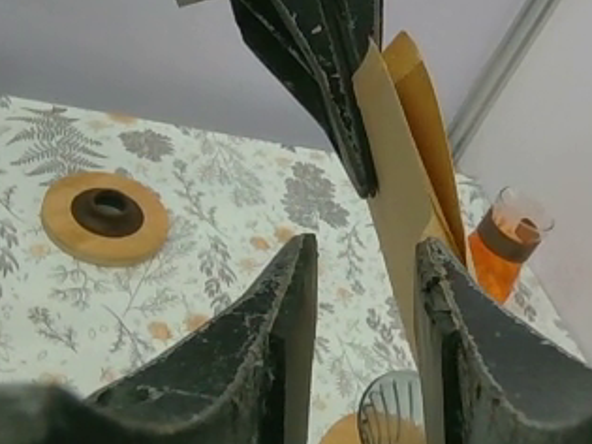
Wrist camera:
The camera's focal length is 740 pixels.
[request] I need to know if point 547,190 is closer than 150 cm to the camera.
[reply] Yes.
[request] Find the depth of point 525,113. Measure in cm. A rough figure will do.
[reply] Maybe 101 cm.
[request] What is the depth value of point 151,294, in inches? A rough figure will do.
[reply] It's 28 in away.
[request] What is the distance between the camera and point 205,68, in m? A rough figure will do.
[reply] Roughly 0.94 m from the viewpoint.
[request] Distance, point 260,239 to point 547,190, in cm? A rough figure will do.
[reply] Around 41 cm.
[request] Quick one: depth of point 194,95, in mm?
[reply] It's about 962 mm away.
